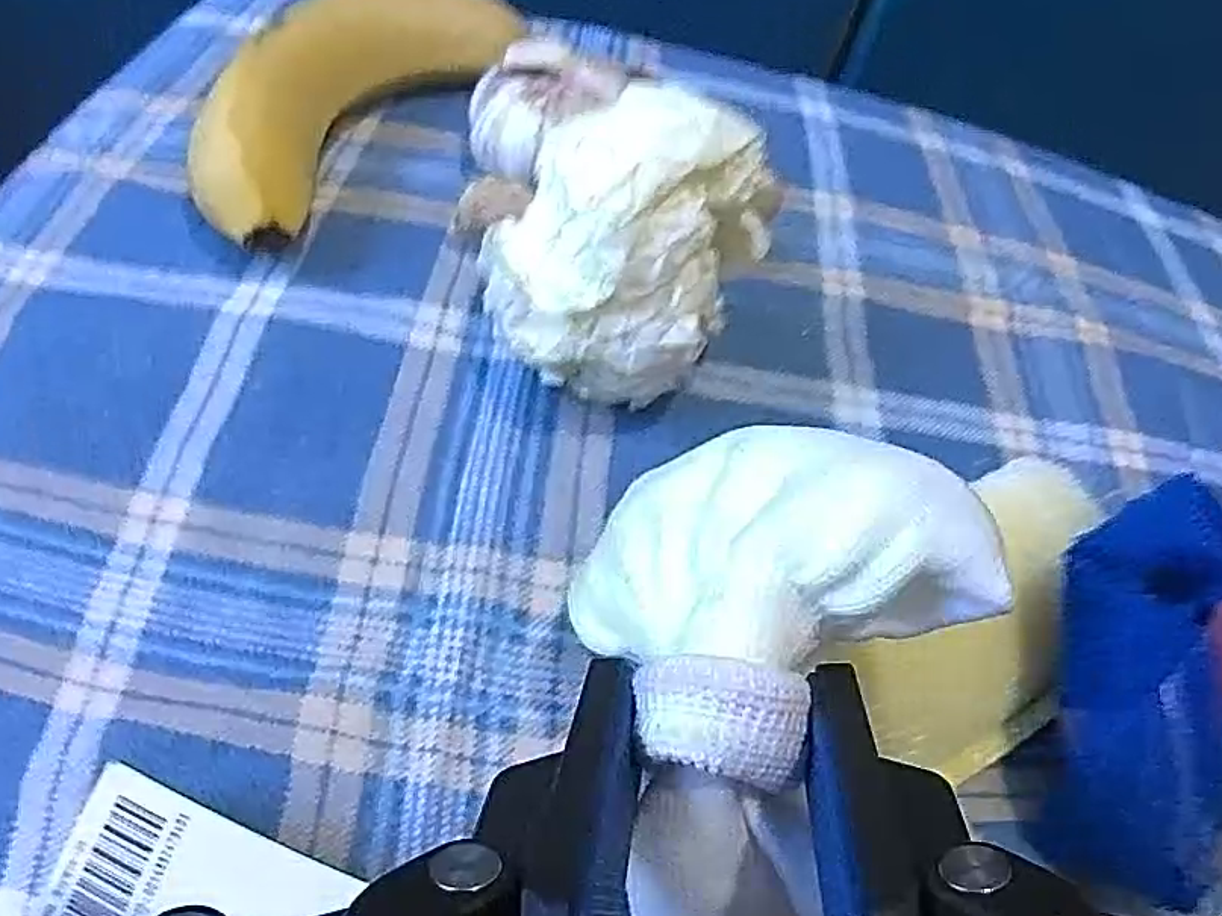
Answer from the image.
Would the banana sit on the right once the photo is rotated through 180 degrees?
yes
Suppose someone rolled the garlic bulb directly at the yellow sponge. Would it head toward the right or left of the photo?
right
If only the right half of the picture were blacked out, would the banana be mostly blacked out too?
no
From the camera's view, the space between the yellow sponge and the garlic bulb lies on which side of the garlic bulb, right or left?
right
